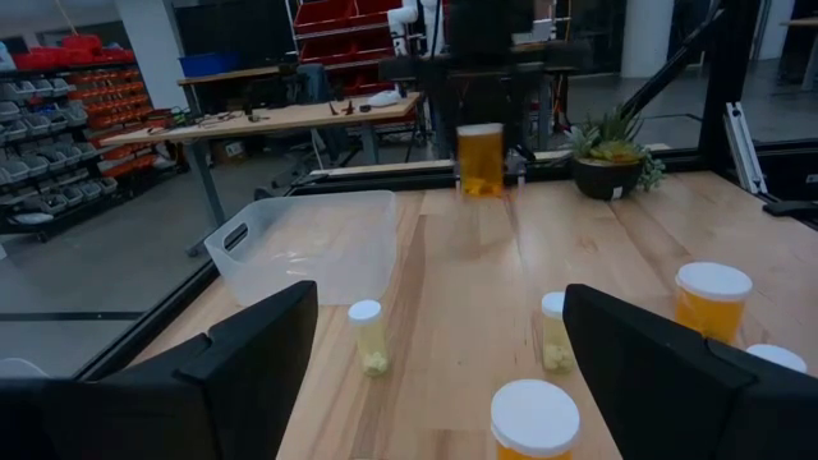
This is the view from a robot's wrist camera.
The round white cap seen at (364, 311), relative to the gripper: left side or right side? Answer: left
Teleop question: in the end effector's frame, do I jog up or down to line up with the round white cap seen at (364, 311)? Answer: down
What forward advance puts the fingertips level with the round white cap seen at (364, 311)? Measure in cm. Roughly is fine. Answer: 19 cm
